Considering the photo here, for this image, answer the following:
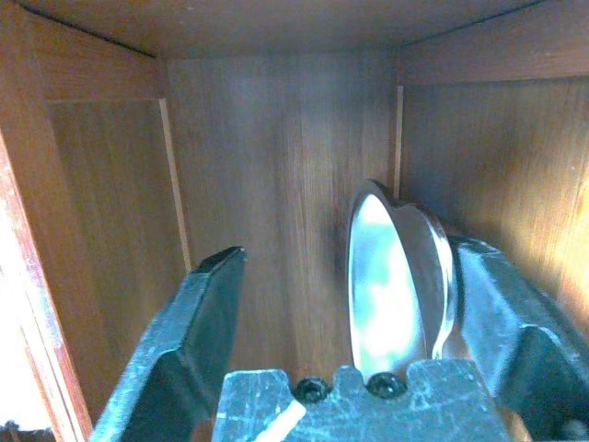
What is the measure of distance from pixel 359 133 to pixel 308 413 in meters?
0.294

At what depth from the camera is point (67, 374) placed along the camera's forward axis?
125 millimetres

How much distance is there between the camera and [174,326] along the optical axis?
7.4 cm

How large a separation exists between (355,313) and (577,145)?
0.759ft

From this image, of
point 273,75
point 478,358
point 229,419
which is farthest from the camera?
point 273,75

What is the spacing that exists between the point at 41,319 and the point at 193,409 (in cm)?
7.4

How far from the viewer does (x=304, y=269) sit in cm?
38.0

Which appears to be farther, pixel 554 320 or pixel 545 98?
pixel 545 98

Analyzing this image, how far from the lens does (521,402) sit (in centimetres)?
7.4

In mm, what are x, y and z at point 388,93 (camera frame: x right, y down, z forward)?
(83, -111, 309)

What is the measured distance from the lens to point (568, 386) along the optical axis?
0.212 ft

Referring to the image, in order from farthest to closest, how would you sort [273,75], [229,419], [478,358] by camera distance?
[273,75], [478,358], [229,419]

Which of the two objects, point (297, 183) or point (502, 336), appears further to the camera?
point (297, 183)

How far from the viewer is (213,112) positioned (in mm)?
317

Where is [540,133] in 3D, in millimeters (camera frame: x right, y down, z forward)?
(81, -29, 116)

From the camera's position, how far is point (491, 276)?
0.082 meters

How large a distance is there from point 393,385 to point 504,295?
32 mm

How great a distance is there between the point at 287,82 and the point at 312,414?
0.959ft

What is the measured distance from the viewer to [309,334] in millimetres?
407

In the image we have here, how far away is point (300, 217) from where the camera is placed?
1.179ft

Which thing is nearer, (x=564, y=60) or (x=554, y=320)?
(x=554, y=320)

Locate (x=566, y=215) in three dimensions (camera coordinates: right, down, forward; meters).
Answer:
(0.082, -0.002, 0.106)
